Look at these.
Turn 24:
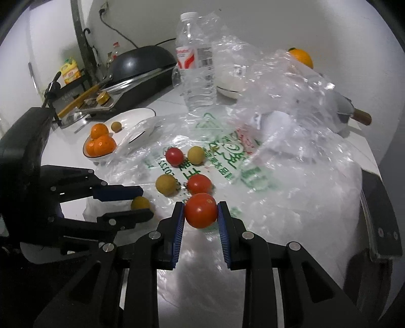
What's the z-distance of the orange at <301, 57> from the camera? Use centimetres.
about 28.7 centimeters
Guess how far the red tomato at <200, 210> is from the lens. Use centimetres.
about 10.8 centimeters
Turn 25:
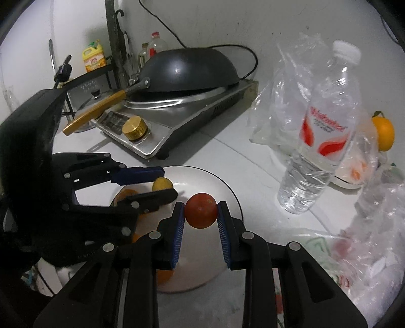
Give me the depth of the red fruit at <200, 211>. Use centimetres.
about 10.7 centimeters
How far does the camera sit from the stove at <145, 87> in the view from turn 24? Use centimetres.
about 42.1 centimeters
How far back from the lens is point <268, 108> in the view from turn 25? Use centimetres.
about 24.7 centimeters
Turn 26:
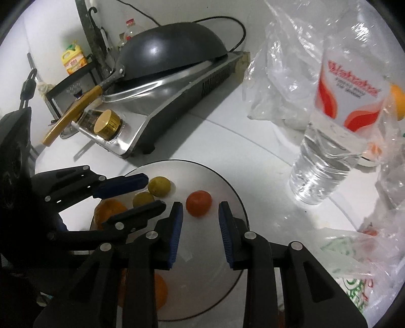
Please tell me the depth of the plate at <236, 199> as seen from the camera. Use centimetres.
about 13.9 centimeters
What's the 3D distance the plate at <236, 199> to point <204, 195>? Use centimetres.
about 3.4 centimeters
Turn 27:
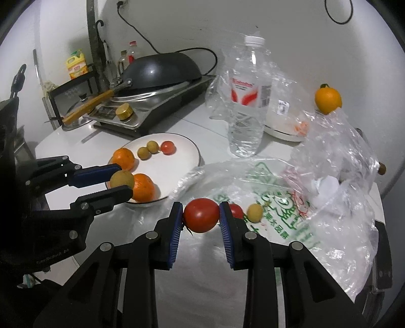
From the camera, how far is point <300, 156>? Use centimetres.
about 21.2 centimeters
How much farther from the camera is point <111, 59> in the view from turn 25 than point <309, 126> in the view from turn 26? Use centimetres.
58.1 centimeters
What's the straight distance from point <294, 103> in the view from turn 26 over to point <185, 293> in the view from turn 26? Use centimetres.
about 23.4 centimeters
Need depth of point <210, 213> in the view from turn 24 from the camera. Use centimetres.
about 10.8 centimeters
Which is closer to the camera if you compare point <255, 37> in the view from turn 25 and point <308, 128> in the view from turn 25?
point <308, 128> in the view from turn 25
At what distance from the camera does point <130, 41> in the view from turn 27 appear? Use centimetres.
about 60.3 centimeters
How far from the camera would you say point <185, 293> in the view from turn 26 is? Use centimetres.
about 10.5 centimeters
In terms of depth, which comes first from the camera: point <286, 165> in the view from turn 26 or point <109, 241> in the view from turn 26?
point <109, 241> in the view from turn 26
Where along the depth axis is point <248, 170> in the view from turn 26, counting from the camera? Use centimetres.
about 19.5 centimeters
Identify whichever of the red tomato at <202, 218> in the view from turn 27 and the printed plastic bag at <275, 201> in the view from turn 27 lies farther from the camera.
the printed plastic bag
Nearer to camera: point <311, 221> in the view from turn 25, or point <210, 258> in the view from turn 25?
point <210, 258> in the view from turn 25
